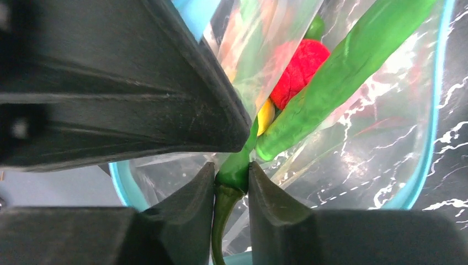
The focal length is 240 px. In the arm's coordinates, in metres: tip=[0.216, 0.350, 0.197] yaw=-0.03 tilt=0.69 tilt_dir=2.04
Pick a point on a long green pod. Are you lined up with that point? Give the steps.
Long green pod: at (231, 180)
Going straight down, the gripper lands at: (231, 165)
Error right in the image ≈ 0.007 m
Error up in the image ≈ -0.001 m
Image right, in the arm's axes = (cos(yaw), sin(yaw)) = (cos(-0.03), sin(-0.03)) = (1.000, -0.030)
Image up, in the arm's axes = (-sin(yaw), cos(yaw)) = (0.030, 1.000)
Move = error right × image right + error up × image up = 0.007 × (1.000, -0.030) + (-0.001) × (0.030, 1.000) = (0.007, -0.001) m
Goal = tip + move = (0.216, 0.350) + (0.007, -0.001) = (0.223, 0.349) m
Length of the move = √(0.007² + (-0.001)²) = 0.007 m
Lined up (within 0.02 m)? 0.007 < 0.02, so yes
